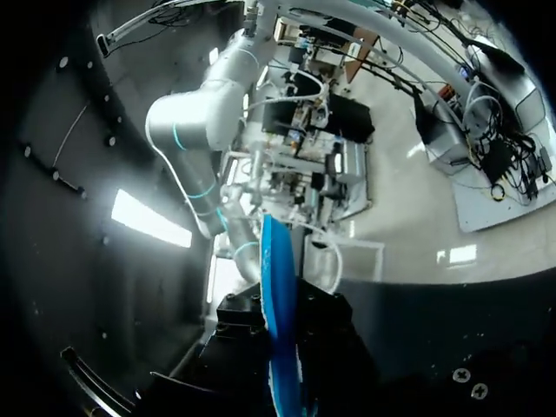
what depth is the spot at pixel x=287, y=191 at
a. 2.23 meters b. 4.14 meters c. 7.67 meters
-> b.
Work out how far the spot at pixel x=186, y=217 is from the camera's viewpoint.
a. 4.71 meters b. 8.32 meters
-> a.
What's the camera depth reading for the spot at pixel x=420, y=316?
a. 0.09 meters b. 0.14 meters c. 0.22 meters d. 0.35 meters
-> c.
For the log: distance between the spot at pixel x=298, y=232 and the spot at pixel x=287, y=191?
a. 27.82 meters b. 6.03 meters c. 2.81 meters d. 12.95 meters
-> c.
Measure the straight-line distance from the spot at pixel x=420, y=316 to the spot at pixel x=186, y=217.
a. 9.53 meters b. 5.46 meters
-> b.
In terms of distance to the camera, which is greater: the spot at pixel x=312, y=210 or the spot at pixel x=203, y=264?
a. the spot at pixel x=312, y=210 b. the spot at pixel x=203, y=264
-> b.
